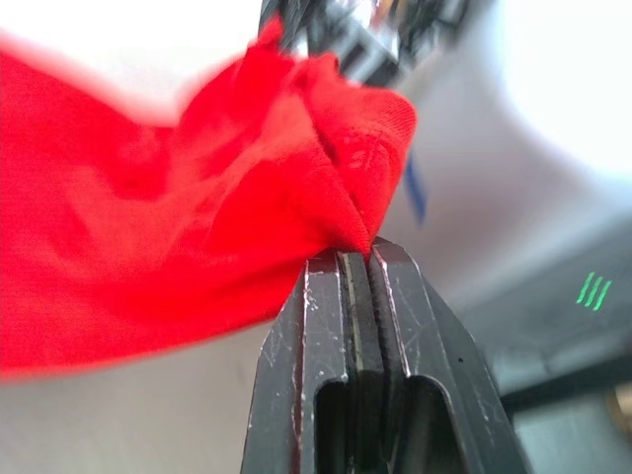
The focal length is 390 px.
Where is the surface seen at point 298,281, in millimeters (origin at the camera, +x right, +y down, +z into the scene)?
(-3, 9, 72)

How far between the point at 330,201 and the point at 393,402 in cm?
4.1

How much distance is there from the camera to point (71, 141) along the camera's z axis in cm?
20.6

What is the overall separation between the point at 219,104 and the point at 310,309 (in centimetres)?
16.7

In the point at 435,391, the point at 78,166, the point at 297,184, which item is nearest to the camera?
the point at 435,391

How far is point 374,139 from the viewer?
8.9 cm

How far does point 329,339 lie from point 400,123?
6.1cm

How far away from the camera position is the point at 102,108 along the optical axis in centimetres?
22.6

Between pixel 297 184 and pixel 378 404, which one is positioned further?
pixel 297 184

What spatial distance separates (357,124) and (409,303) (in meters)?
0.049

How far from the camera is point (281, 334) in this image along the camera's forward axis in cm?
6.4

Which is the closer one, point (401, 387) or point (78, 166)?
point (401, 387)

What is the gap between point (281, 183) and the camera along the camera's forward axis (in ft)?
0.292

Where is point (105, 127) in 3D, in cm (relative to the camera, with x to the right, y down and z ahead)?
(-12.2, -6.2, 22.2)

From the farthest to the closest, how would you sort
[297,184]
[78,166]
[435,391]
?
[78,166]
[297,184]
[435,391]

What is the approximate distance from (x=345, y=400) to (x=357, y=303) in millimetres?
16

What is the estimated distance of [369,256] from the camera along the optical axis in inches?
3.10

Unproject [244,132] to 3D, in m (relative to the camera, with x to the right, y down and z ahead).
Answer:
(-0.033, -0.047, 0.179)

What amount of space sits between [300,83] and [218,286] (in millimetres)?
89

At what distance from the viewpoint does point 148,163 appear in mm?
216

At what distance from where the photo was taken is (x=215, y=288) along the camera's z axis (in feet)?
0.338

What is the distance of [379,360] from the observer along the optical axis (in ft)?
0.197
